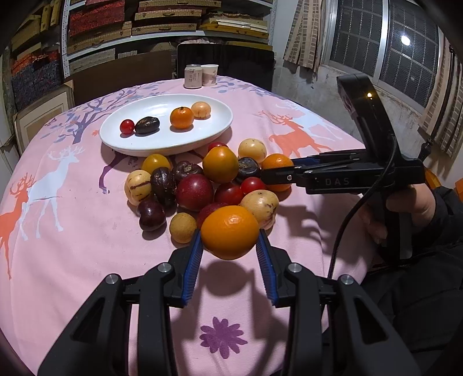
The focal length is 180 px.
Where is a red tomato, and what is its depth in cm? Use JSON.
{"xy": [249, 184], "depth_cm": 19.6}
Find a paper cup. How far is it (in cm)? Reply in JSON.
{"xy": [209, 69], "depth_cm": 54.4}
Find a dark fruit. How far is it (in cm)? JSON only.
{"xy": [195, 191], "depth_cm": 16.6}
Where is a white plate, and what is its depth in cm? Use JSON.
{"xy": [216, 123], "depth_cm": 32.9}
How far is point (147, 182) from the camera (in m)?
0.171
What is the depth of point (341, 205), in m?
0.210
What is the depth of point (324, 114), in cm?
135.6
